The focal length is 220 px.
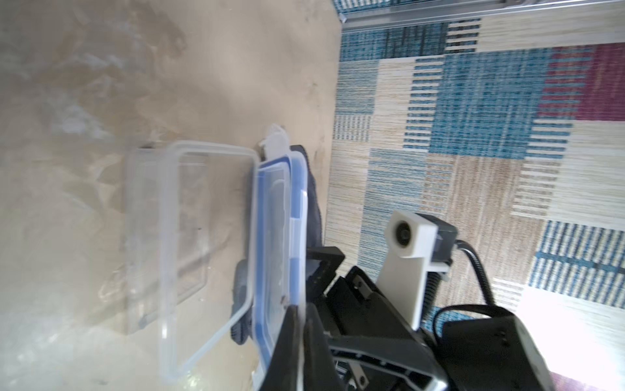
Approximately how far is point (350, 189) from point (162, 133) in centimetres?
57.3

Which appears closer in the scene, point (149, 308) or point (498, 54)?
point (149, 308)

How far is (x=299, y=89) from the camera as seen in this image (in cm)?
33.9

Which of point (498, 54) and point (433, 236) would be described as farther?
point (498, 54)

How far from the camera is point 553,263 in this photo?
496 mm

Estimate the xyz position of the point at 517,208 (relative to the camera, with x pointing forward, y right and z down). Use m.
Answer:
(0.504, 0.499, 0.039)

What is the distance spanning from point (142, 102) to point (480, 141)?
647 millimetres

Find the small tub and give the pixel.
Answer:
[176, 220]

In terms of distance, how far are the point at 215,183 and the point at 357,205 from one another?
0.533 m

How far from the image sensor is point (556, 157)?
0.466 m

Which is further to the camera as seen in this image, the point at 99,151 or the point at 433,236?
the point at 433,236

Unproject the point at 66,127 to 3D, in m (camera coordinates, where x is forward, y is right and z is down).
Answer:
(0.102, -0.110, -0.027)

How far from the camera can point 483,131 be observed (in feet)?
1.669

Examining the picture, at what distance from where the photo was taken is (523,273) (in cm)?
52.0

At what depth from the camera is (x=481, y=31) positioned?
1.583ft

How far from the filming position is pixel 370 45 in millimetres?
575

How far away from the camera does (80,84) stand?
104mm

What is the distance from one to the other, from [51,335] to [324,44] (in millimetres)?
494
